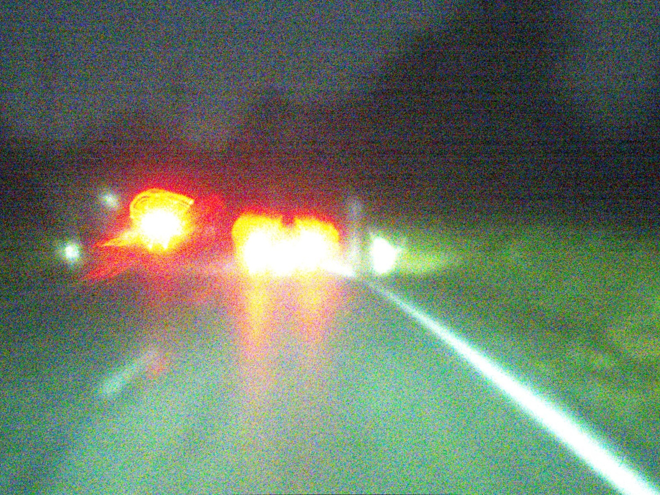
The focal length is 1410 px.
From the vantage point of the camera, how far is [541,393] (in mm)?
12347

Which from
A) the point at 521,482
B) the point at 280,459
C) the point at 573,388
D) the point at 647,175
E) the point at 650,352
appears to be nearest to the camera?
the point at 521,482

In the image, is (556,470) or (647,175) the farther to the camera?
(647,175)

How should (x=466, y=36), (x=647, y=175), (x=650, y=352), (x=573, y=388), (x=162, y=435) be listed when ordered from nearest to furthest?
(x=162, y=435), (x=573, y=388), (x=650, y=352), (x=647, y=175), (x=466, y=36)

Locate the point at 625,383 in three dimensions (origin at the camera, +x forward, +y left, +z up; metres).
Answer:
(13.80, -2.89, -1.32)

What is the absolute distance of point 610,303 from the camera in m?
27.4

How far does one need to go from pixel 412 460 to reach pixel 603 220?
95.6 ft

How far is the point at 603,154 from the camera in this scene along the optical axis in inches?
1609

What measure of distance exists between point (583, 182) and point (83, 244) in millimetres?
14997

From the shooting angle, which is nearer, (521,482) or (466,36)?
(521,482)

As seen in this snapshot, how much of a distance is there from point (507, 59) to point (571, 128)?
3533 millimetres

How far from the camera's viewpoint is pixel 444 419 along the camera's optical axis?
10.9 m

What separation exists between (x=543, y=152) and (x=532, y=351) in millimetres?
30167

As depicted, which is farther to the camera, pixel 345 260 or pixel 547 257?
pixel 547 257

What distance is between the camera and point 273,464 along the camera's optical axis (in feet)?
29.2

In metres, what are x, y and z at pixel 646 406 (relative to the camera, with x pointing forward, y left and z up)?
(12.20, -2.73, -1.36)

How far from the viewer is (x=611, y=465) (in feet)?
29.4

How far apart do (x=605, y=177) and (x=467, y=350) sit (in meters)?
20.4

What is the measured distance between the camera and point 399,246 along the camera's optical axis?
4377cm

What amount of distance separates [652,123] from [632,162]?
240 cm

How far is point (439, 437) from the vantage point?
33.3 feet

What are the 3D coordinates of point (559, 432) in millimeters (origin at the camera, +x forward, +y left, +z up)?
(10694, -1733, -1394)

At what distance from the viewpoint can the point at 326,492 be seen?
791 centimetres
